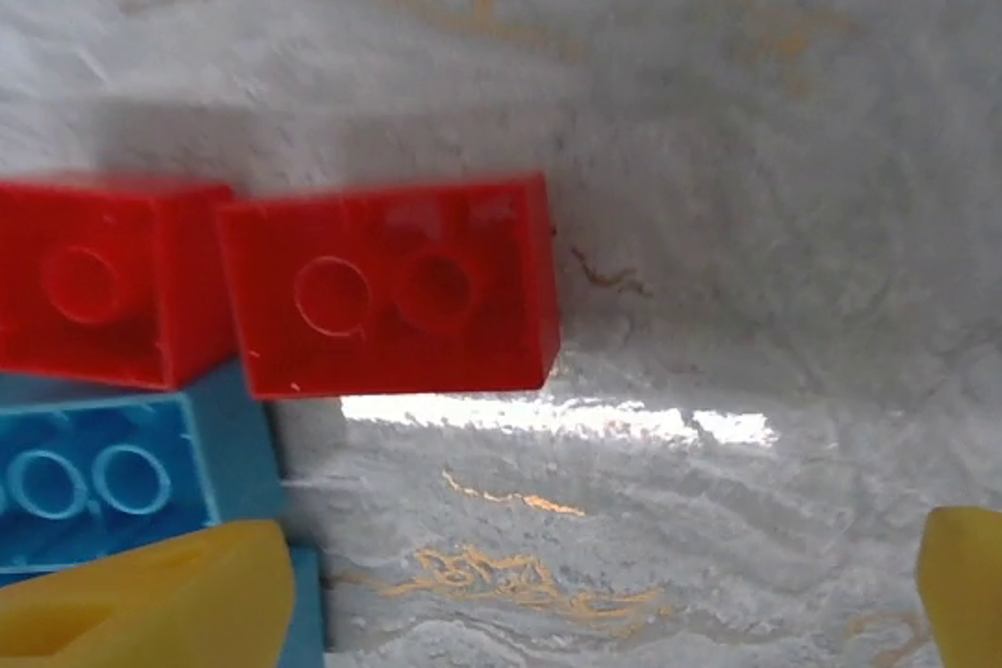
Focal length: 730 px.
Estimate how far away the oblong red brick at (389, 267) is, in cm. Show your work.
Actual size ≈ 3.2 cm
Edge pixels: (383, 188), (400, 393)
Apparent size = √((400 - 383)² + (393 - 188)²) = 206 px
Distance = focal length · actual size / apparent size = 730 · 3.2 / 206 = 11.3 cm
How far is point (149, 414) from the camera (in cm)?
12.2
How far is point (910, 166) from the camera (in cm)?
12.0
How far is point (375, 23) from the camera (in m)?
0.12
